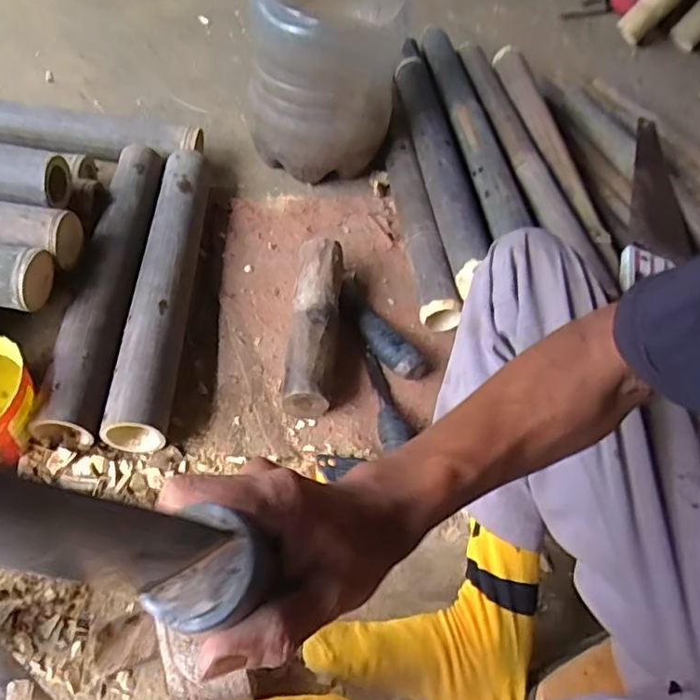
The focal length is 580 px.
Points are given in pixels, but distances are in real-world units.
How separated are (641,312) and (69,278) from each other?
68.1 cm

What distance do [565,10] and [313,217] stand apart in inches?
34.86

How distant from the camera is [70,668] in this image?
54.0 centimetres

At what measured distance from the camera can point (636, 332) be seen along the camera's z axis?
1.033 ft

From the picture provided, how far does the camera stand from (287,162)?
943 millimetres

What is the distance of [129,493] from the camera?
632 mm

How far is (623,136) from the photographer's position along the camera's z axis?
983 mm

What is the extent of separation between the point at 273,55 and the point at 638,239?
57.5cm

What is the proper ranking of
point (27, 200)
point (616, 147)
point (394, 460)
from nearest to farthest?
point (394, 460), point (27, 200), point (616, 147)

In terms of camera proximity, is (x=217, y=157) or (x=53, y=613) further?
(x=217, y=157)

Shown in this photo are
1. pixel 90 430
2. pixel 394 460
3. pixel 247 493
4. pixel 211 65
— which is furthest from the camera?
pixel 211 65

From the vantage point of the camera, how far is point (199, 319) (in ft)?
2.562

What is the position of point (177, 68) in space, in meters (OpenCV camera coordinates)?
(-0.350, -0.572, 1.135)

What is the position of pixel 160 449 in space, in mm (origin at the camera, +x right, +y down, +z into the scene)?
(-220, 114, 661)

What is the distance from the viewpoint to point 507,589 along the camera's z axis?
54.4cm

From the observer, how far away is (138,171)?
85.7cm

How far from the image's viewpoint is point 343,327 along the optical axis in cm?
74.8

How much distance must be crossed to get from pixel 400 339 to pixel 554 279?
238 millimetres

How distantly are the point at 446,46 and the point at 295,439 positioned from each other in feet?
2.688

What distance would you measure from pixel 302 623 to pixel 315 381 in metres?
0.461

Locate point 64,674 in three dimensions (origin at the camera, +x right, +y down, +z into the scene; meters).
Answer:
(-0.267, 0.302, 0.536)

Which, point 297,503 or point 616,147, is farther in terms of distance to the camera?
point 616,147

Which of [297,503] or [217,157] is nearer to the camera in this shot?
[297,503]
